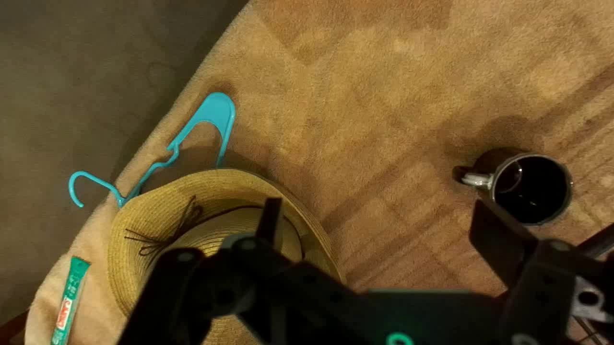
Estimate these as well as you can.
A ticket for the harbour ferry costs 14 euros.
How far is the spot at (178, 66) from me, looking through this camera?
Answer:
1170mm
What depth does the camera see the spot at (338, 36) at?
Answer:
399mm
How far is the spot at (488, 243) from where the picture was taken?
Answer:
146mm
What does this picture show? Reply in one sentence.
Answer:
A black gripper is above a tan cloth with a straw hat, a blue hanger, a dark mug and a green tube on it.
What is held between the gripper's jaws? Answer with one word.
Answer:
Nothing
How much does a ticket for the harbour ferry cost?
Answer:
A ticket for the harbour ferry costs 14 euros.
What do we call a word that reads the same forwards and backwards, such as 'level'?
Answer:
A palindrome
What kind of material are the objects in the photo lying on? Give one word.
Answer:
Cloth
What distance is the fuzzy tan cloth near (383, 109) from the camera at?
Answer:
411mm
